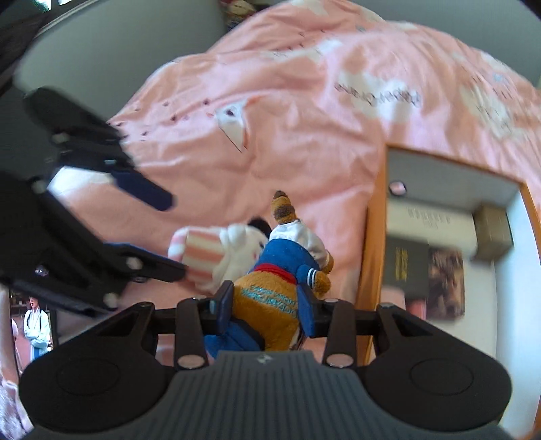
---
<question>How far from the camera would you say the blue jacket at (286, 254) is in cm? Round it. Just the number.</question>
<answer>16</answer>
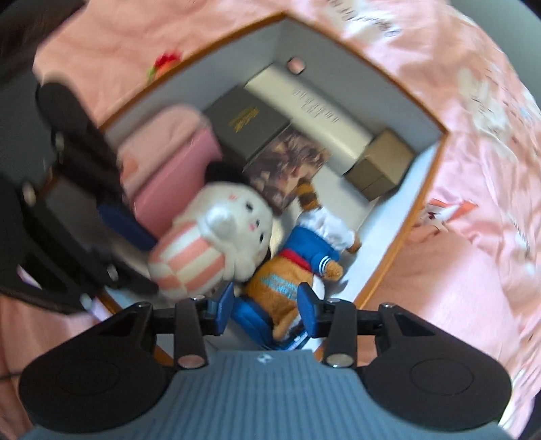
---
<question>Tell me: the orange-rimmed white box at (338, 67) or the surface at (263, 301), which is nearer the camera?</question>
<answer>surface at (263, 301)</answer>
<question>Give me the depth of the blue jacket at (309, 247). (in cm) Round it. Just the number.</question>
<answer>20</answer>
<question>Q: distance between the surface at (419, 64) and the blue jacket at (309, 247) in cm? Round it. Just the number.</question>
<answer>35</answer>
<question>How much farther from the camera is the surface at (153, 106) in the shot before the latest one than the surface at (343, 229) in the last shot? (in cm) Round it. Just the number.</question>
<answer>23</answer>
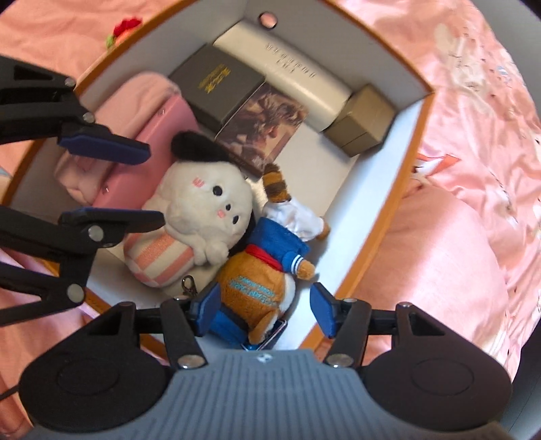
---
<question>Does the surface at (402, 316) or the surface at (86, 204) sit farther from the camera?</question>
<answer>surface at (86, 204)</answer>
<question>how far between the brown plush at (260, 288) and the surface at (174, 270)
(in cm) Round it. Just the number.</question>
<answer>6</answer>
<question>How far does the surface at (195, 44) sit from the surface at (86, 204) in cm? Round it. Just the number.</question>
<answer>18</answer>
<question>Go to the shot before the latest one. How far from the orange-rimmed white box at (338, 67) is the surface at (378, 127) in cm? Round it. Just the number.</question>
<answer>8</answer>
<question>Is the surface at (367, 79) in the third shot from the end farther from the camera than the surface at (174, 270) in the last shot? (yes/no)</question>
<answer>yes</answer>
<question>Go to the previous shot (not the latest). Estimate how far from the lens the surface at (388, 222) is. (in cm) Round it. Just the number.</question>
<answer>20</answer>
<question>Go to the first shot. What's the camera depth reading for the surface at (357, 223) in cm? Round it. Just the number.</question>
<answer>30</answer>
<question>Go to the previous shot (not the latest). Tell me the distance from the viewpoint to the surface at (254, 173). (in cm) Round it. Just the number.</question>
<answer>24</answer>
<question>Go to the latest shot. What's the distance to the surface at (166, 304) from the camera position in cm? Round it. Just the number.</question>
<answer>9</answer>
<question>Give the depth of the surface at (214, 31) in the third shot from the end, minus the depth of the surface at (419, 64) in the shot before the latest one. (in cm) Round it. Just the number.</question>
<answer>121</answer>
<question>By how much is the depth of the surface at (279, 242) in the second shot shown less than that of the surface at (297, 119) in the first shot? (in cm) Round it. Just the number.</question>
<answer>11</answer>
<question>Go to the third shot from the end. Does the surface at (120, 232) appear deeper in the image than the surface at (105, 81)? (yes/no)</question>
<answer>no</answer>
